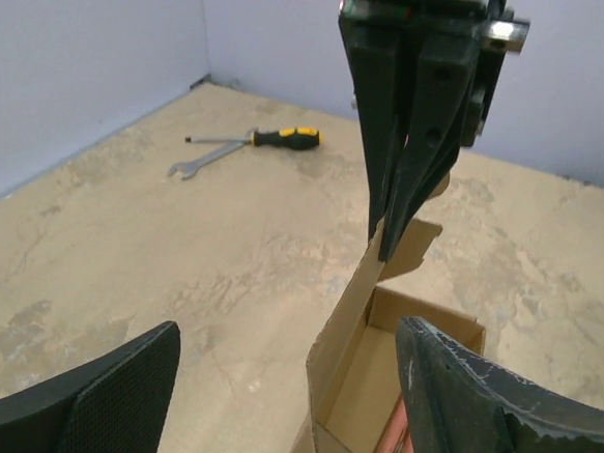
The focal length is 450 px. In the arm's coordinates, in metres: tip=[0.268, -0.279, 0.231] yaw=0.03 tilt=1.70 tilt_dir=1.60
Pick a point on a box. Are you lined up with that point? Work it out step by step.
Box: pixel (357, 412)
Spot straight below the gripper: below the image
Offset right in the image ≈ 0.043 m
Offset up in the image ≈ 0.092 m
Image right, in the arm's axes = (cos(yaw), sin(yaw)) = (cos(0.03), sin(0.03)) = (1.000, 0.030)
Image up, in the arm's axes = (-sin(yaw), cos(yaw)) = (-0.030, 1.000)
Move = offset right × image right + offset up × image up = 0.043 × (1.000, 0.030) + 0.092 × (-0.030, 1.000) = (0.040, 0.093) m
Target = tip + move = (0.268, -0.279) + (0.040, 0.093) = (0.308, -0.186) m
Length of the move = √(0.040² + 0.093²) = 0.101 m
Lined up (within 0.02 m)? 0.101 ≥ 0.02, so no
